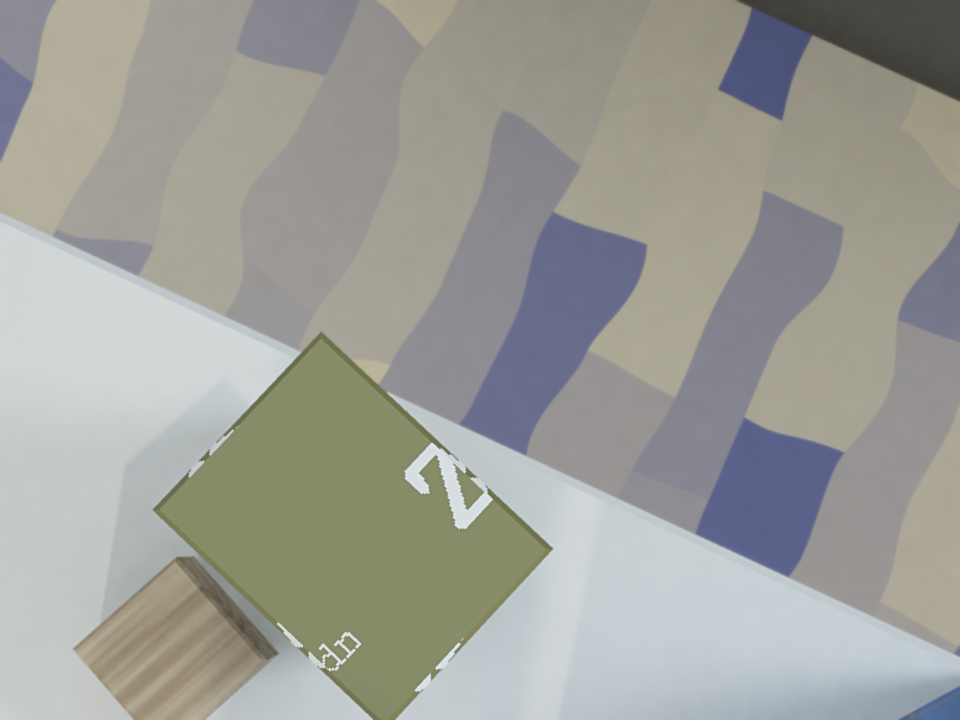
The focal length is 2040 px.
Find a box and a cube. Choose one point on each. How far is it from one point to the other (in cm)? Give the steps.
Box: at (353, 530), depth ~ 27.8 cm
Cube: at (176, 646), depth ~ 43.3 cm
Difference in the image plane ~ 6.0 cm
Depth difference = 43.3 - 27.8 = 15.5 cm
Straight-line distance = sqrt(difference in the image plane**2 + depth difference**2) = sqrt(6.0**2 + 15.5**2) = 16.6 cm
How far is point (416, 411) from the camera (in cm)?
46.8
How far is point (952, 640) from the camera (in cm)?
120.6
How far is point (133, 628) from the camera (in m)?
0.43
